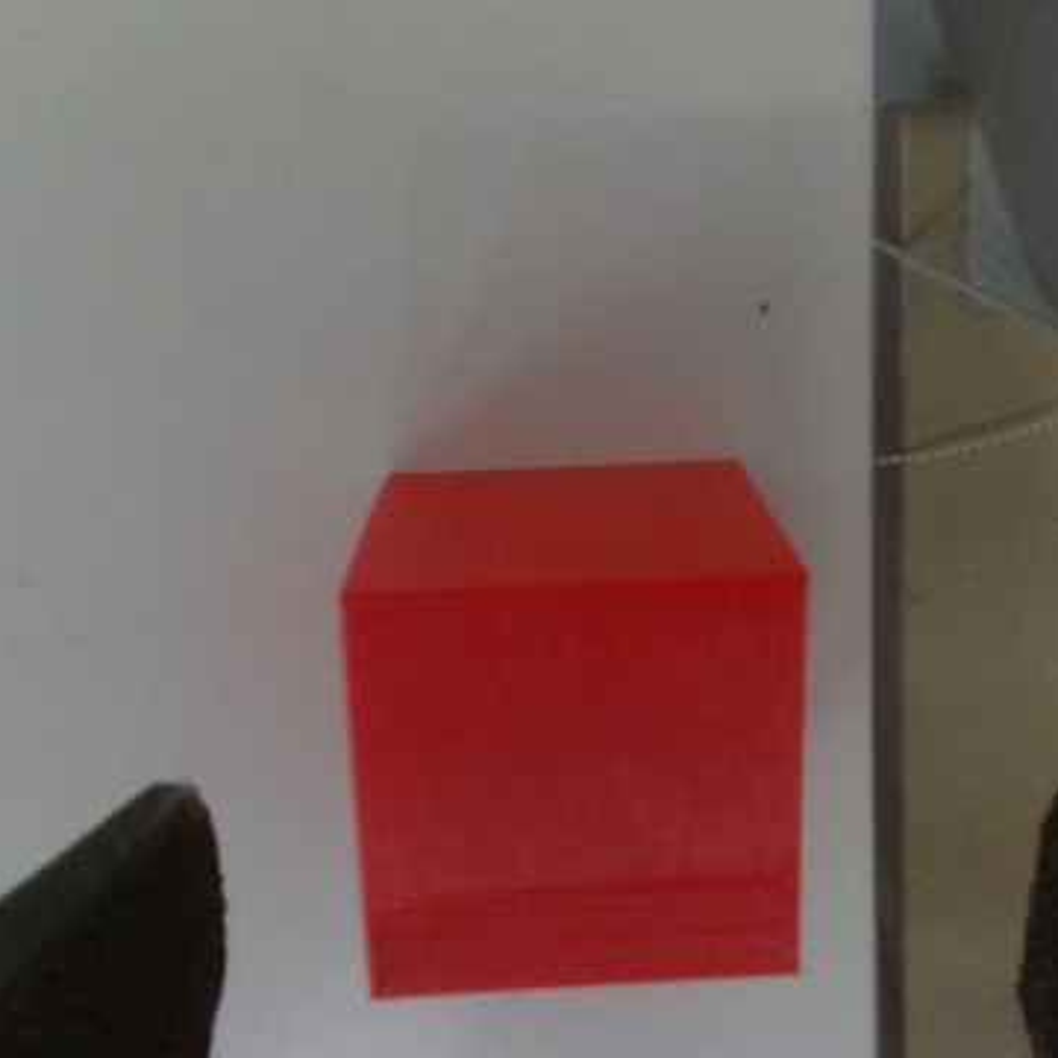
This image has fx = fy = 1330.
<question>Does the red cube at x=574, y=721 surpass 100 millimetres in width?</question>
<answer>Nope</answer>
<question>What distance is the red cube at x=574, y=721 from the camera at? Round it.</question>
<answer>Roughly 14 centimetres</answer>
